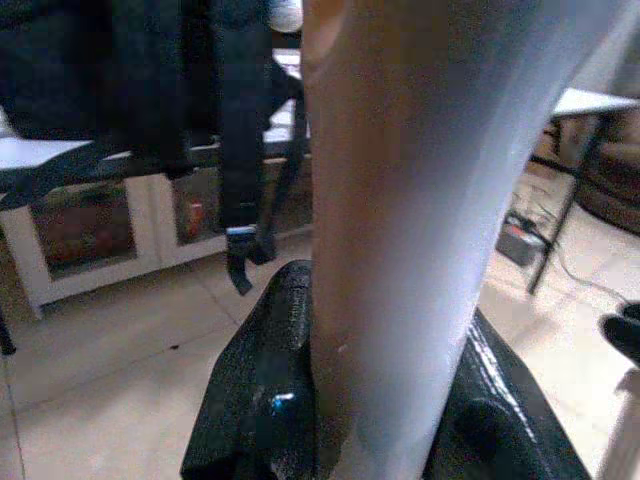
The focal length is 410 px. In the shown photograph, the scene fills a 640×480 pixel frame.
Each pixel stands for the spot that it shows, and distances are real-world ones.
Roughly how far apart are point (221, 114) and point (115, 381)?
0.84 m

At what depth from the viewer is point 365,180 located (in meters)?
0.05

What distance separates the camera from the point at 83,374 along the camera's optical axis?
933 millimetres

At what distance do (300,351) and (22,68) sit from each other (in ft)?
1.36

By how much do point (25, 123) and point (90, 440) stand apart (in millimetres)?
706

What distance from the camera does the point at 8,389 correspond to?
2.908 feet

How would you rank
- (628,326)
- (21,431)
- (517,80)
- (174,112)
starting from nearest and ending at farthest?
(517,80) < (628,326) < (174,112) < (21,431)

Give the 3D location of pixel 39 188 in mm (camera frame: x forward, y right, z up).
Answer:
(331, -235, 47)

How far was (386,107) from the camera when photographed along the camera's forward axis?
0.05 meters

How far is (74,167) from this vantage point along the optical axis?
1.141 ft

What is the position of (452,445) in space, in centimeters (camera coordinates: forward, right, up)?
(5.7, 1.9, -2.9)

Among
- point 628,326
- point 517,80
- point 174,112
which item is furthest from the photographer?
point 174,112

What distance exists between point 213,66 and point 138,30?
0.06 meters

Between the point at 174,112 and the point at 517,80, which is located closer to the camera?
the point at 517,80

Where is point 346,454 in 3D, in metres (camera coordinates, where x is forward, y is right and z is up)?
(0.061, 0.004, -0.033)

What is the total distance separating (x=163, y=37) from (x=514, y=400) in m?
0.31

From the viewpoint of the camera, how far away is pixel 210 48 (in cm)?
31.1

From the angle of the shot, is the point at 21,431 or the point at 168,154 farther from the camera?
the point at 21,431

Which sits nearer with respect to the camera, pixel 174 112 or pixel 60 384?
pixel 174 112

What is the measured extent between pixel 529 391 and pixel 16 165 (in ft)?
1.33

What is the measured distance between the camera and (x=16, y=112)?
1.194ft

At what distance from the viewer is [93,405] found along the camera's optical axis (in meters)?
0.87

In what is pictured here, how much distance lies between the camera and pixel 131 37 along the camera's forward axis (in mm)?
272
